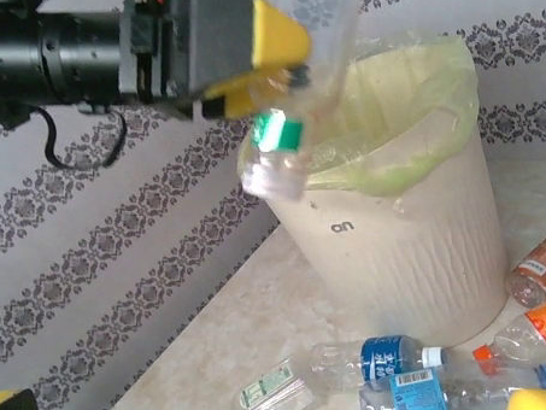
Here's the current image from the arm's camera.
What distance is the point at [385, 181] from the camera at? Reply in plain English. -> The depth of the point at [385, 181] is 42.8 cm.
Between the point at [191, 165] and the point at [534, 119], which is nearer the lens? Reply in plain English. -> Of the point at [534, 119] and the point at [191, 165], the lower depth value goes to the point at [534, 119].
What distance is the point at [254, 390] from the camera at? Reply in plain English. -> The camera is separated from the point at [254, 390] by 58.6 cm.
Check the photo: how much farther is the point at [492, 112] than the point at [320, 57]? Reply in plain English. -> The point at [492, 112] sits deeper in the scene than the point at [320, 57], by 49.6 cm.
